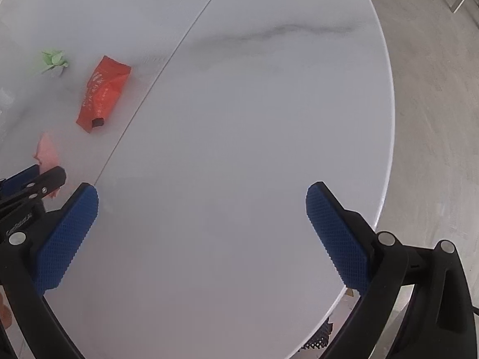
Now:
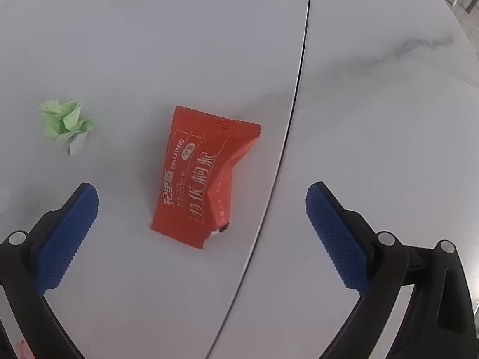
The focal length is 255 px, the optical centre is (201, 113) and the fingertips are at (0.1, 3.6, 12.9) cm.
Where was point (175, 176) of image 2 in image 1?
[87, 90]
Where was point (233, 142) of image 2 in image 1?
[116, 74]
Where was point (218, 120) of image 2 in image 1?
[116, 63]
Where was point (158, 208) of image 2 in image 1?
[80, 110]
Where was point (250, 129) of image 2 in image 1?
[127, 68]
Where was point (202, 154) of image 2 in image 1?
[100, 79]
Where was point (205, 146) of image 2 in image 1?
[105, 75]
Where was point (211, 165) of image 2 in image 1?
[100, 84]
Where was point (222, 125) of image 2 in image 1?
[116, 66]
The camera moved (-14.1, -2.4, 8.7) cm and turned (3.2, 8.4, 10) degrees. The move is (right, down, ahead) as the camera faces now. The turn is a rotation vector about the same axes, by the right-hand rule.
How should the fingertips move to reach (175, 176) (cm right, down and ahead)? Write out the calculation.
Match in image 1: (87, 90)
Lens distortion: too large to triangulate
Depth ≈ 14.3 cm
Right of the camera ≈ -1.5 cm
Down from the camera ≈ 3.7 cm
Offset = (right, down, depth) - fingertips = (-1.5, 3.7, 14.3) - (0.1, 3.6, 12.9) = (-1.6, 0.1, 1.4) cm
Would closing now pinch that exact spot? maybe
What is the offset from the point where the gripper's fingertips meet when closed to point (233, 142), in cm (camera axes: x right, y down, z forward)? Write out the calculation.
Match in image 1: (116, 74)
Lens distortion: small
With the camera's turn undone = (116, 74) rotated by (-3.2, -8.4, -10) degrees = (68, 106)
Parallax in x = 68 - 233 = -165 px
Pixels from centre = 68 - 201 = -133 px
Depth = (focal length · move right - pixels from centre · move ahead) / parallax = (255 · (-14.1) - (-133) · 8.7) / (-165) = (-3595.5 - (-1157.1)) / (-165) = -2438.4 / (-165) = 14.8 cm
Right of the camera = (x - centre x) · depth / focal length = (233 - 201) · 14.8 / 255 = 1.9 cm
Down from the camera = (y - centre y) · depth / focal length = (142 - 113) · 14.8 / 255 = 1.7 cm
Offset = (right, down, depth) - fingertips = (1.9, 1.7, 14.8) - (0.1, 3.6, 12.9) = (1.8, -1.9, 1.9) cm
Would closing now pinch that exact spot? no
